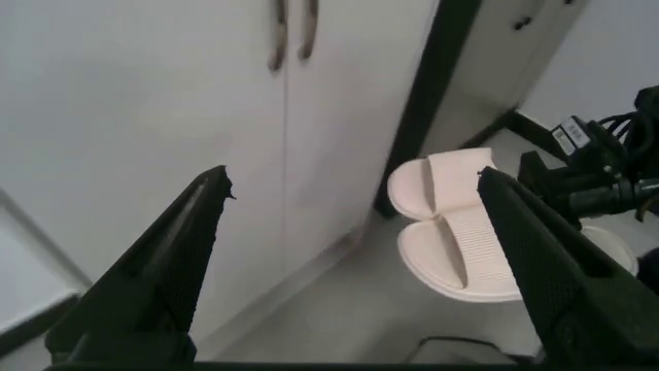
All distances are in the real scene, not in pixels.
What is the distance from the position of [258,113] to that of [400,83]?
23.5 cm

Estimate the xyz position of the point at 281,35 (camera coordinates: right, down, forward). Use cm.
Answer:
(-3.6, -12.3, 27.2)

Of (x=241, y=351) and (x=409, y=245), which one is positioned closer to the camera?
(x=409, y=245)

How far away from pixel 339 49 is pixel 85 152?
0.234m

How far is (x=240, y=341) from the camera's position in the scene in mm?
494

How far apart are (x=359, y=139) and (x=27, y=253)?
13.59 inches

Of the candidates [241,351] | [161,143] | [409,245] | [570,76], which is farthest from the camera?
[570,76]

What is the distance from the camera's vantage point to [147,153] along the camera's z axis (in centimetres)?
23.4

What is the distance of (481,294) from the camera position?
26.2 centimetres

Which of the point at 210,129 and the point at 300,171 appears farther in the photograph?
the point at 300,171

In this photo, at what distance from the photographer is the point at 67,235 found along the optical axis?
218 millimetres

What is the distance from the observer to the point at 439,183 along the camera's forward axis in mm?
366

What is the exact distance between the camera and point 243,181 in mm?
322

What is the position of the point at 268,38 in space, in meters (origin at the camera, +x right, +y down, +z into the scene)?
(-0.046, -0.117, 0.264)

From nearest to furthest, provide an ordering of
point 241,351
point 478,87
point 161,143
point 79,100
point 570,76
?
1. point 79,100
2. point 161,143
3. point 241,351
4. point 478,87
5. point 570,76

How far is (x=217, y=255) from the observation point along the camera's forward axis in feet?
1.170

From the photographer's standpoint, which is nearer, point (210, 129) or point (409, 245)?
point (210, 129)

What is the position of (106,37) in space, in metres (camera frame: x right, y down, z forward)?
(-0.120, -0.082, 0.183)

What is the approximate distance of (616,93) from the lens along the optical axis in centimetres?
106.6

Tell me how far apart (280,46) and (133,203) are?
16.7 cm

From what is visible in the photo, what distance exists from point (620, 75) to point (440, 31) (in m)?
0.909

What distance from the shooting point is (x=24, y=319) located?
8.82 inches

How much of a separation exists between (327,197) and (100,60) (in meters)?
0.312
